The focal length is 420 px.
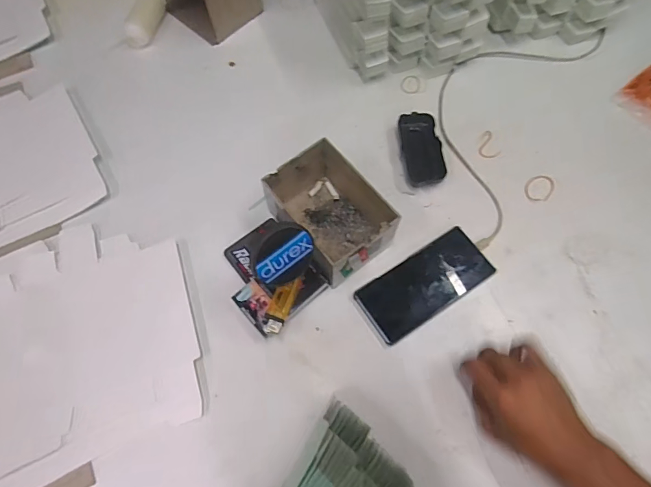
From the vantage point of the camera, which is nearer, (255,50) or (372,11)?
(372,11)

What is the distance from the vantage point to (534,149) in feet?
1.94

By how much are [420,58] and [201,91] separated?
0.34m

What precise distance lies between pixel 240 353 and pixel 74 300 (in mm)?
209

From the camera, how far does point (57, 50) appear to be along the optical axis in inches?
26.29

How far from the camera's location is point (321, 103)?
25.06 inches

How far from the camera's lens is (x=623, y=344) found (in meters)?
0.50

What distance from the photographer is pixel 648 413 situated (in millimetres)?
469

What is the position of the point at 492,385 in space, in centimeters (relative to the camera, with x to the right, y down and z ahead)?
(15.8, 13.4, 40.0)

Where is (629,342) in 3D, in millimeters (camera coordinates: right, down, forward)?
(358, 116, 497)

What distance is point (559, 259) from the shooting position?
0.53 meters

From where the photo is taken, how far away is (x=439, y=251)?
1.733 ft

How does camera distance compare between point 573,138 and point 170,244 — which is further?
point 573,138

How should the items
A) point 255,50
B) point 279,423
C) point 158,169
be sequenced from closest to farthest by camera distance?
point 279,423
point 158,169
point 255,50

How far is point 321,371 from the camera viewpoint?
1.591 ft

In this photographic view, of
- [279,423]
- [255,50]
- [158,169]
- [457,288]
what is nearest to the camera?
[279,423]

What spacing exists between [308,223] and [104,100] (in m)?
0.37

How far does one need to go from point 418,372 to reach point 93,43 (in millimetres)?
692

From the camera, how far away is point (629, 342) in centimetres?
49.7

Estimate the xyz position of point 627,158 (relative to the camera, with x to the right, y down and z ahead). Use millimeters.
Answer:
(426, -119, 595)

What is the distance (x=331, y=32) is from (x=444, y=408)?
57.7cm

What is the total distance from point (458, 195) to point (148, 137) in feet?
1.47

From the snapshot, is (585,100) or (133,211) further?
(585,100)
